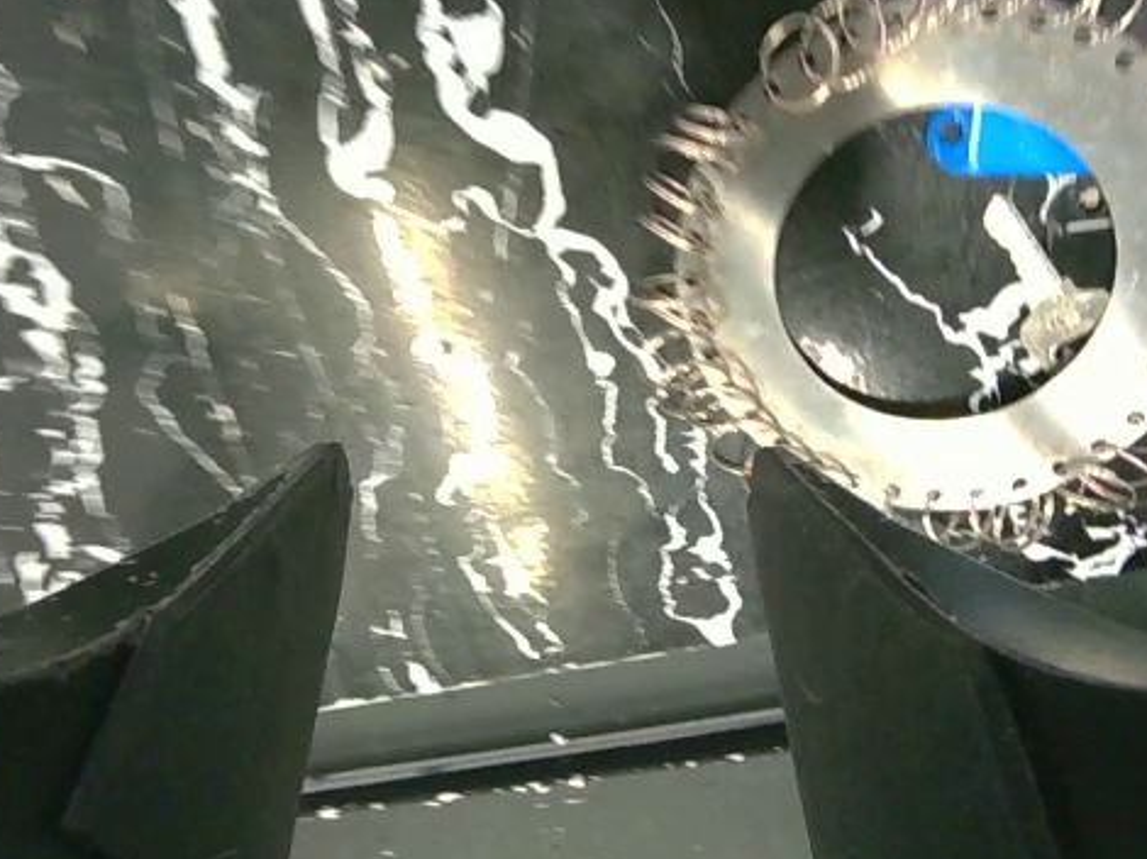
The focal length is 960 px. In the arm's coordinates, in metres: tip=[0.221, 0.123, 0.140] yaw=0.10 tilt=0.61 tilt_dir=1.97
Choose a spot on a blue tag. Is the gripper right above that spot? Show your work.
Blue tag: at (974, 142)
Going straight down, the gripper lands at: (647, 281)
Gap right in the image ≈ 0.084 m
Gap up in the image ≈ 0.041 m
Image right, in the arm's axes = (cos(yaw), sin(yaw)) = (cos(0.10), sin(0.10)) = (0.995, 0.100)
Image up, in the arm's axes = (-sin(yaw), cos(yaw)) = (-0.100, 0.995)
Move = gap right * image right + gap up * image up = 0.084 * (0.995, 0.100) + 0.041 * (-0.100, 0.995) = (0.079, 0.049) m
Goal = tip + move = (0.221, 0.123) + (0.079, 0.049) = (0.300, 0.172) m
Length of the move = sqrt(0.079^2 + 0.049^2) = 0.093 m
Lined up (within 0.02 m)? 0.093 >= 0.02, so no
